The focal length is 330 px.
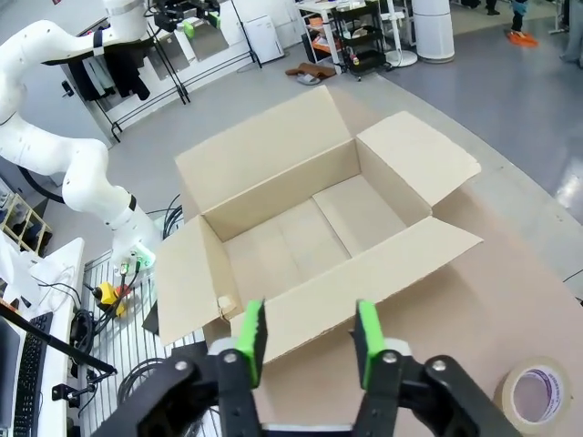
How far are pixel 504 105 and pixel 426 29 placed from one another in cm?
109.0

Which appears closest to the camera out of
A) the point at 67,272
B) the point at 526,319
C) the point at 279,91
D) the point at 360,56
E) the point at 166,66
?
the point at 526,319

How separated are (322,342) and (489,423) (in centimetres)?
45.4

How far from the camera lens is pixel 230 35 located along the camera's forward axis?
358.4 centimetres

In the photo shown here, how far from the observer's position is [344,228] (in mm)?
629

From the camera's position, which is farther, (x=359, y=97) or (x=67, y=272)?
(x=359, y=97)

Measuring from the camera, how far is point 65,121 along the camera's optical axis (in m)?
3.092

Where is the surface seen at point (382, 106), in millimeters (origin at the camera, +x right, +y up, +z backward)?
(728, 956, -2427)

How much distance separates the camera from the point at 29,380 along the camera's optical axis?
0.673m

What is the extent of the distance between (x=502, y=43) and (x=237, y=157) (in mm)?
3824

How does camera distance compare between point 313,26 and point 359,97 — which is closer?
point 359,97

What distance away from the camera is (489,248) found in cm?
50.3

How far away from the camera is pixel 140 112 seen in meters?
3.799

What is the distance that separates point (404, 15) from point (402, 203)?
3099 mm

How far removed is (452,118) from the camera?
210.4 cm

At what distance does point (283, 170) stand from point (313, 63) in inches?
127.58

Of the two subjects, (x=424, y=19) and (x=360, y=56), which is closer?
(x=424, y=19)

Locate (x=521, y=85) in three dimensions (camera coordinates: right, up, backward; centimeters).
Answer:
(203.0, 124.4, -216.3)

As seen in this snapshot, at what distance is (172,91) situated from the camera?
3.798m

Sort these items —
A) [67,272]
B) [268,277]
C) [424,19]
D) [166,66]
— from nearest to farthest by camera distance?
1. [268,277]
2. [67,272]
3. [424,19]
4. [166,66]

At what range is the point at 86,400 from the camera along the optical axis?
0.686 m

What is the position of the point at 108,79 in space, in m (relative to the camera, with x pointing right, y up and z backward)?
(-2.180, 1.746, -3.176)

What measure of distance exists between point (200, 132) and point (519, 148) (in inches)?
108.39
